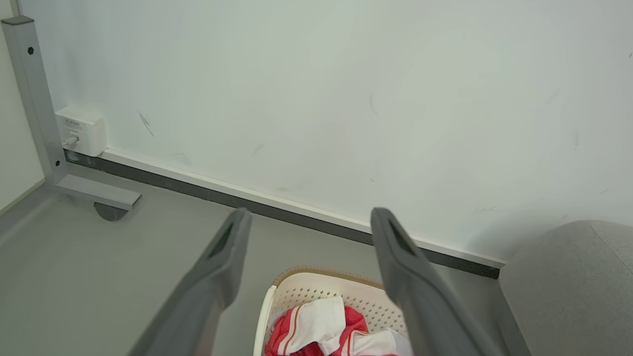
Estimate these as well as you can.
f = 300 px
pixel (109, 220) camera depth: 63cm
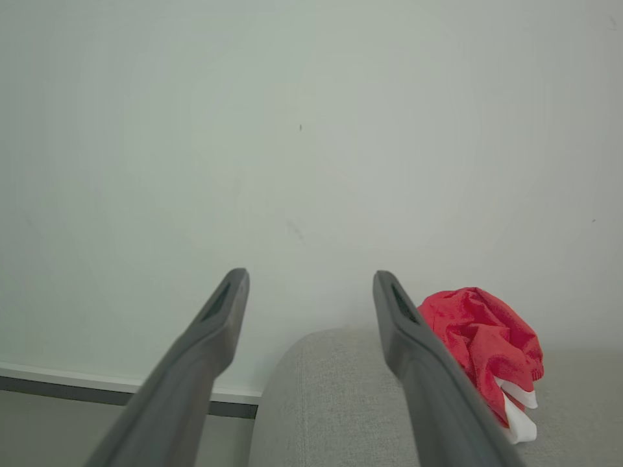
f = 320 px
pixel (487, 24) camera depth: 46cm
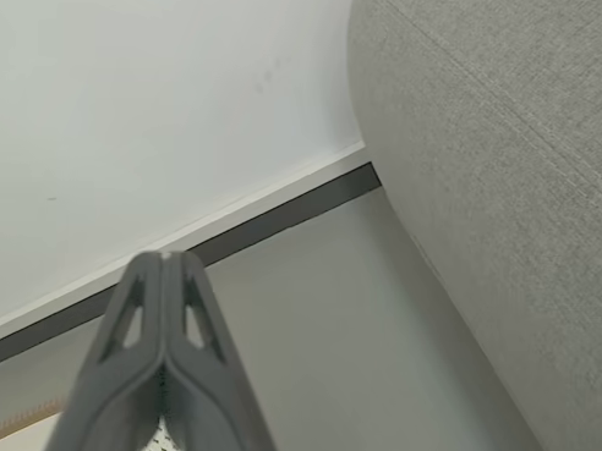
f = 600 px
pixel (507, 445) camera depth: 52cm
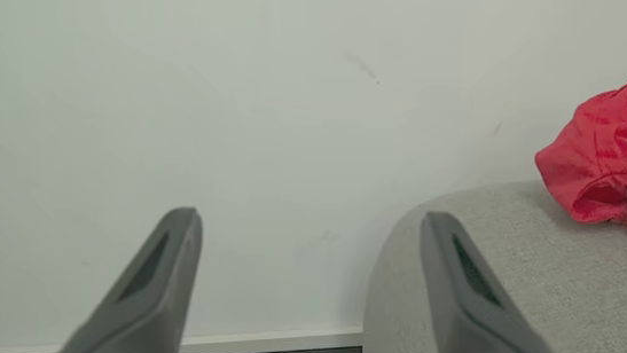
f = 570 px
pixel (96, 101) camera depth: 63cm
